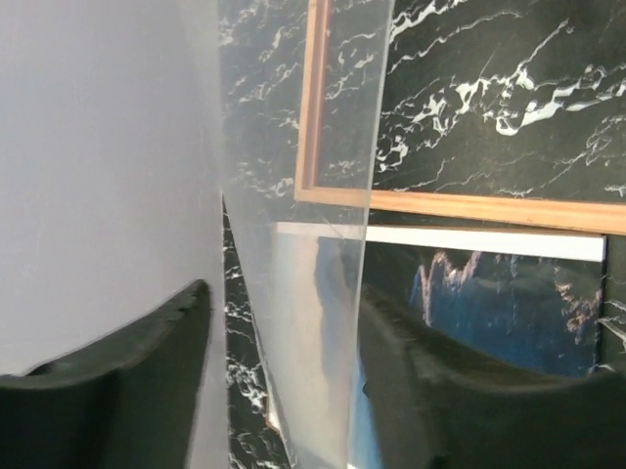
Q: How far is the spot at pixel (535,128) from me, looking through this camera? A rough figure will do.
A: 35 centimeters.
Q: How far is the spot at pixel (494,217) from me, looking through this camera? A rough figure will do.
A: 37 centimeters.
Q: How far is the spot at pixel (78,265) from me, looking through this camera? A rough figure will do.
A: 59 centimeters.
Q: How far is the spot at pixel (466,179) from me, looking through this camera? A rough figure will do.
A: 40 centimeters.
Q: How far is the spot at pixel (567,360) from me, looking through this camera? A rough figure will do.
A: 33 centimeters.
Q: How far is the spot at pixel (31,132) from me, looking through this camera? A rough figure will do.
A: 57 centimeters.
